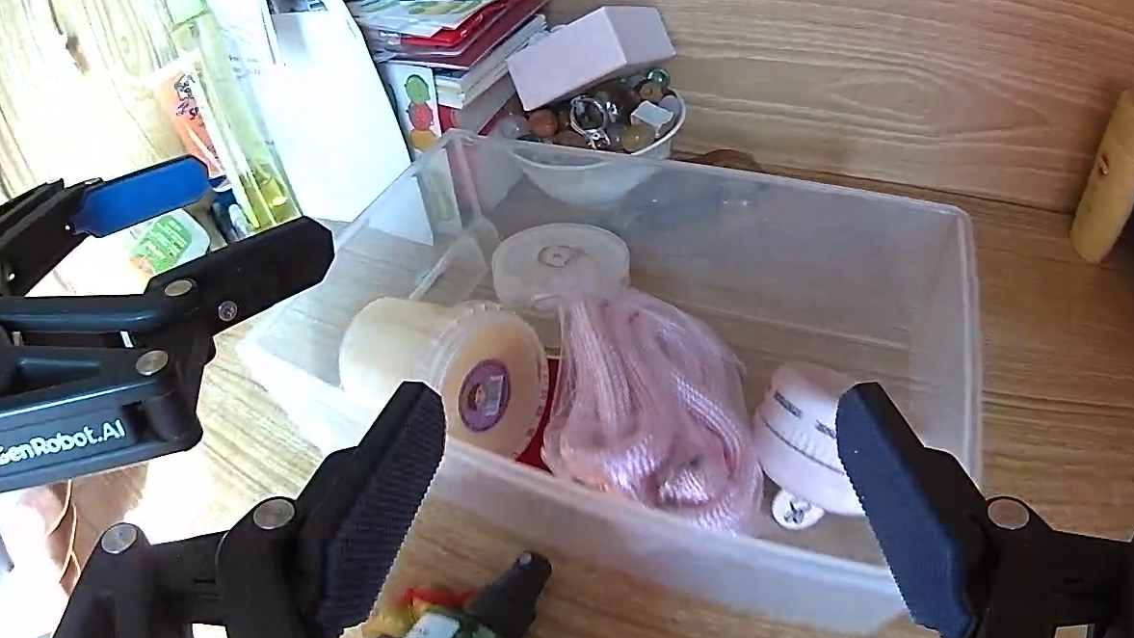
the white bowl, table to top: 74 mm
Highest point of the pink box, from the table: 118 mm
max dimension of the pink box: 94 mm
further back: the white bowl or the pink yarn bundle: The white bowl
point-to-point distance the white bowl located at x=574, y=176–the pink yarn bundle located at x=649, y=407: 136 mm
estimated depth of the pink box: 296 mm
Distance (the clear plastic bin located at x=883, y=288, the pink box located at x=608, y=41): 184 mm
